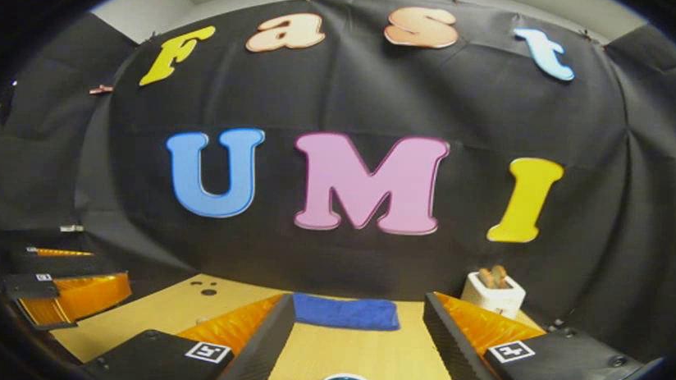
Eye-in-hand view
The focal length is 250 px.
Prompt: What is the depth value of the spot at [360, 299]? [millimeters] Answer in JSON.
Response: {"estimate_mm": 648}

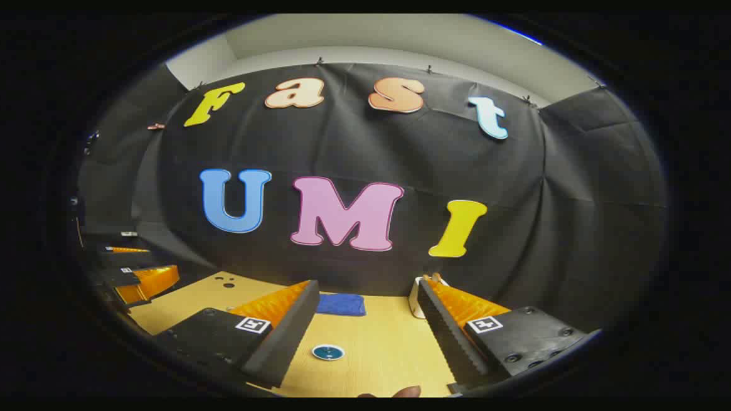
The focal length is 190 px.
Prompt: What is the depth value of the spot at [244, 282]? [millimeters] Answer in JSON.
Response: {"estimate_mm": 703}

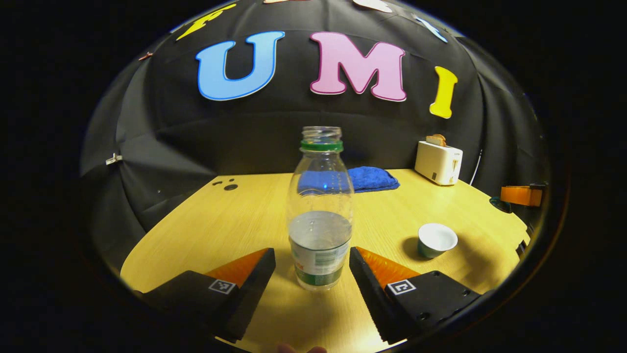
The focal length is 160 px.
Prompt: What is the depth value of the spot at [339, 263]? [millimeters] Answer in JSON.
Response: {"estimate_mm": 140}

